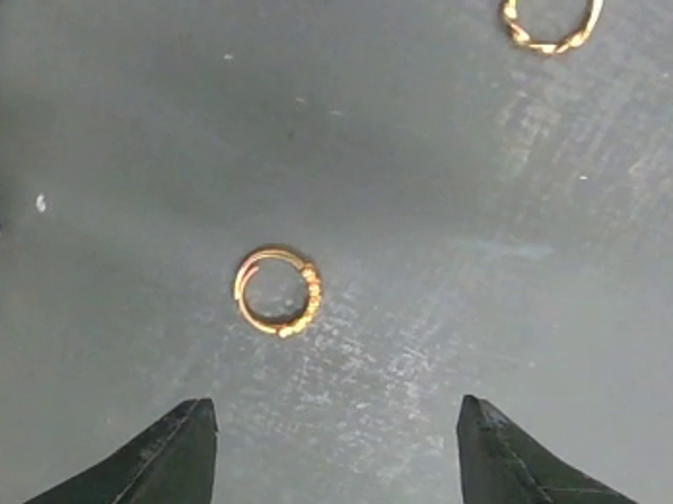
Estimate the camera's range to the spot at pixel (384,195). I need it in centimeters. 18.7 cm.
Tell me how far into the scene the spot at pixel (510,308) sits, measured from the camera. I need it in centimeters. 19.5 cm.
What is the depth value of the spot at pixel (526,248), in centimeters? 19.0 cm.
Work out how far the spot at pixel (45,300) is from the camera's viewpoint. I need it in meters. 0.200 m.
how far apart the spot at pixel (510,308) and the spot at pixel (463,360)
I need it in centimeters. 1.9 cm.
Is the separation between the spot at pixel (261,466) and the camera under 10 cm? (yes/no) No.
